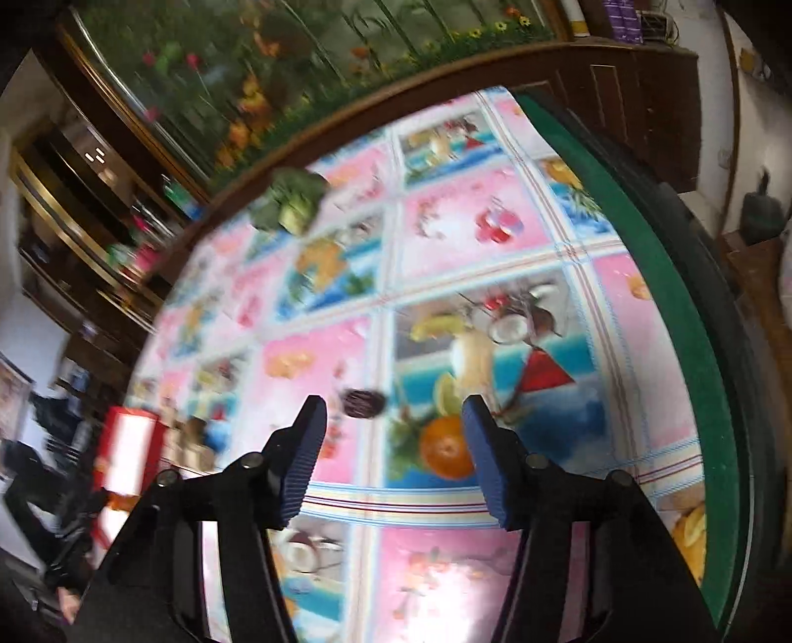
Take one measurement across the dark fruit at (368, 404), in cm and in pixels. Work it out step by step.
True size ~ 2.6 cm
Opposite edges: (342, 404), (384, 404)
Apparent size = 384 - 342 = 42 px
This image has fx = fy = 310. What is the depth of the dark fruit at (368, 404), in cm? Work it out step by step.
Depth = focal length * true size / apparent size = 310 * 2.6 / 42 = 19.2 cm
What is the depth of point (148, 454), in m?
0.27
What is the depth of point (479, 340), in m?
0.18
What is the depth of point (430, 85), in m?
0.82
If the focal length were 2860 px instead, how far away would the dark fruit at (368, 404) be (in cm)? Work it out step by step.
Depth = focal length * true size / apparent size = 2860 * 2.6 / 42 = 177.0 cm
